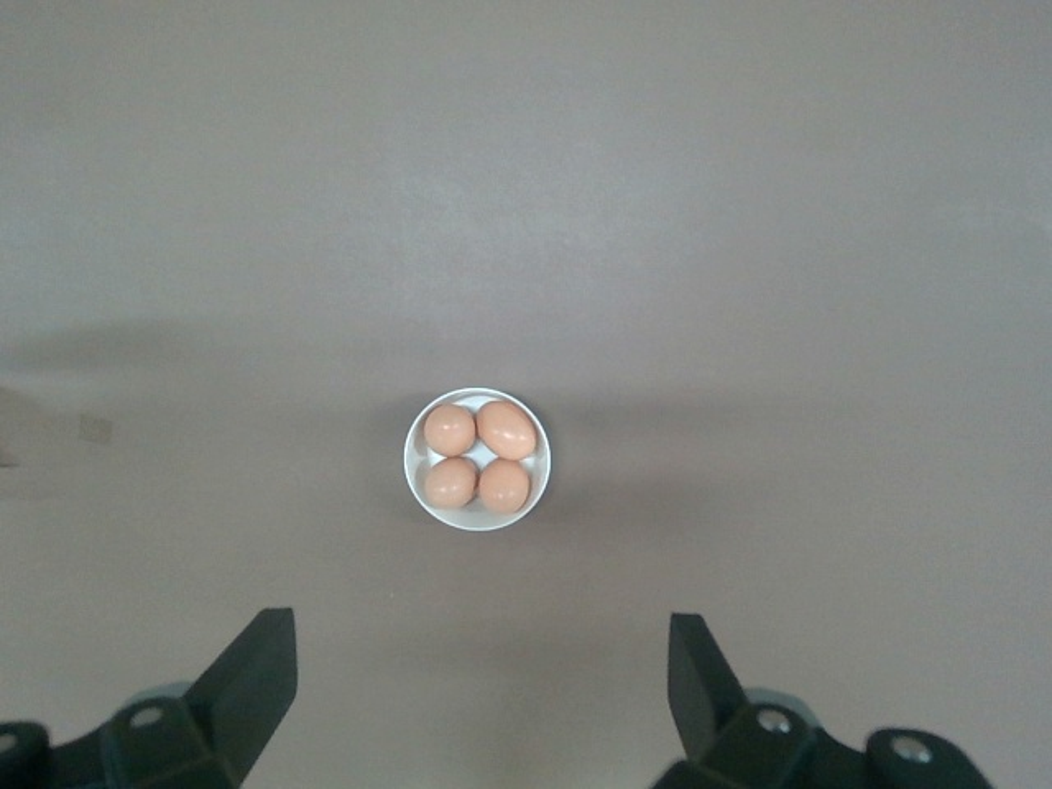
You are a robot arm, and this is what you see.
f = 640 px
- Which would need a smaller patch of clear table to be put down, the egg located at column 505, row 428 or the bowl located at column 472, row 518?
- The egg
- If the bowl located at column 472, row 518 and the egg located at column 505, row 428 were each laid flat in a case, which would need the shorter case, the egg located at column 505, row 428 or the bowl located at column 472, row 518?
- The egg
